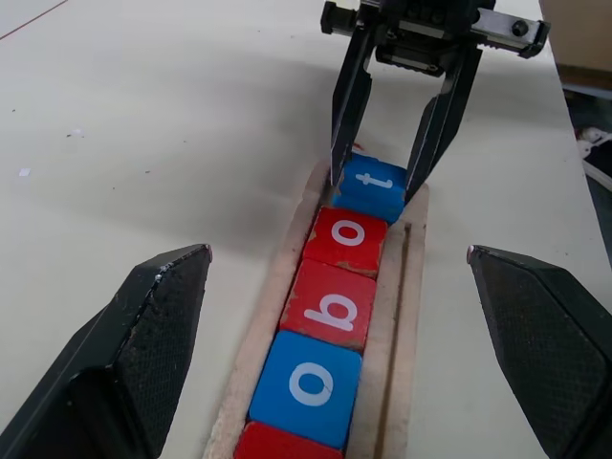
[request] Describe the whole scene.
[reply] Red and blue blocks with white letters sit in a row in a long pale wooden tray on a white table. A dark gripper at the top has its fingers around the far blue block, while two black fingertips reach in from the left and right edges of the photo.
[request] Compute the norm of the vector from point [5, 359] to point [433, 109]. Answer in cm. Answer in JSON.
[reply] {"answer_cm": 19.2}
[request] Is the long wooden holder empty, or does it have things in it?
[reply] It has a row of lettered blocks in it.
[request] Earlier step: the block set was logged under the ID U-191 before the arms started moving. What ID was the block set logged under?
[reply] U-191
[request] What's the as-the-crow-flies distance from point [60, 275] to the wooden tray at pixel [401, 316] in cm? Answer in JSON.
[reply] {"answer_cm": 14.0}
[request] What's farther from the viewpoint: the wooden tray at pixel [401, 316] or point [228, 182]? Answer in JSON.
[reply] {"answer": "point [228, 182]"}
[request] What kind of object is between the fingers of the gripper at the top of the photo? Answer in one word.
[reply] Block
